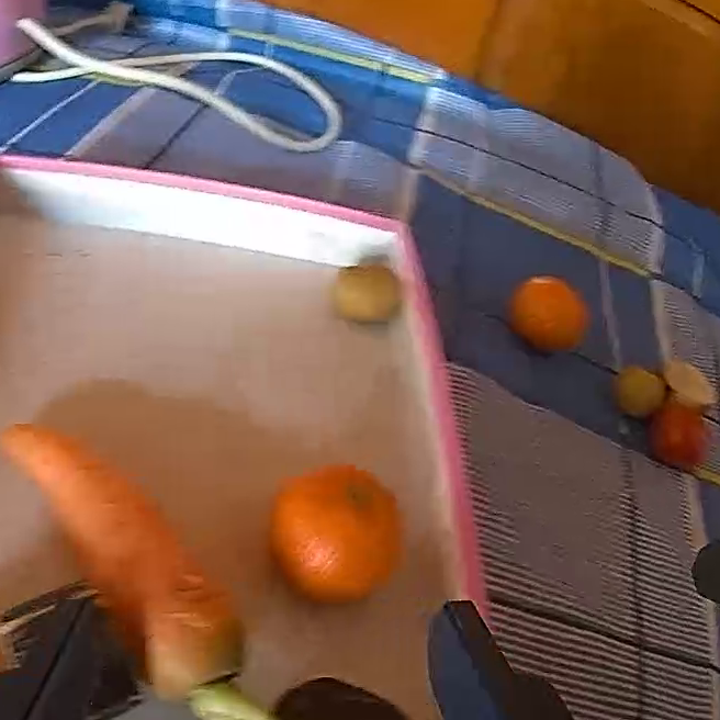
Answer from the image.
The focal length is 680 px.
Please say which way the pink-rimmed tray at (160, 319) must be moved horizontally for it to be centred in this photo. right
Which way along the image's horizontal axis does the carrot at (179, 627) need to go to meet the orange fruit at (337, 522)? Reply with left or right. right
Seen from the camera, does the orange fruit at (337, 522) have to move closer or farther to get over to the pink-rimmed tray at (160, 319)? farther
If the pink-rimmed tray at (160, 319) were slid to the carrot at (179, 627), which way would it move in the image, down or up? down
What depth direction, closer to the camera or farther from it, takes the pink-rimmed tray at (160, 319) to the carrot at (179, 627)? closer
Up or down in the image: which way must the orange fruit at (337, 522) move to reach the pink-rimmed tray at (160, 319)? up
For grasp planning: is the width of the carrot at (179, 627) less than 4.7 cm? yes
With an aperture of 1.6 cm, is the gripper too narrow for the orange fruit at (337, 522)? yes
